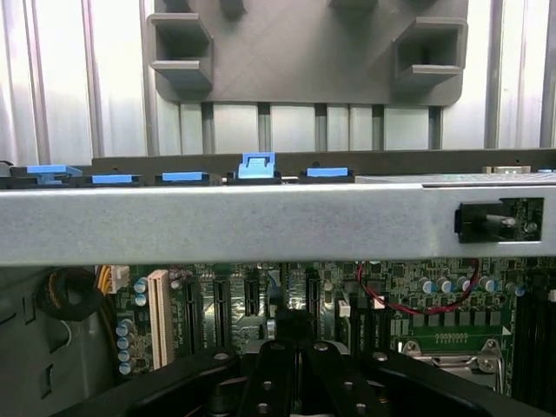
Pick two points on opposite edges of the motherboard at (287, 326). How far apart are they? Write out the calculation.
Real size ≈ 27.2 cm
Edge pixels: (117, 326), (514, 326)
Size in the image = 514 − 117 = 397 px
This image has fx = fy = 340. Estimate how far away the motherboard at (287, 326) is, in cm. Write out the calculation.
Distance from the camera = focal length × real size / size in the image = 340 × 27.2 / 397 = 23.3 cm
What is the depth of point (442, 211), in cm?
7.5
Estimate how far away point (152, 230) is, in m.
0.075
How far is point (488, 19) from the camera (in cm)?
23.2
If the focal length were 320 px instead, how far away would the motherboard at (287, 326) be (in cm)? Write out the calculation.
Distance from the camera = focal length × real size / size in the image = 320 × 27.2 / 397 = 21.9 cm
